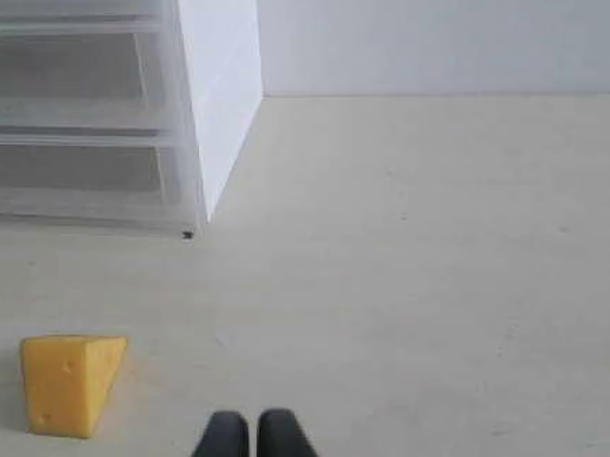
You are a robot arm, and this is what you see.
width (the yellow sponge at (72, 379)) (m):
0.044
the yellow sponge at (72, 379) distance from lens (m):
0.338
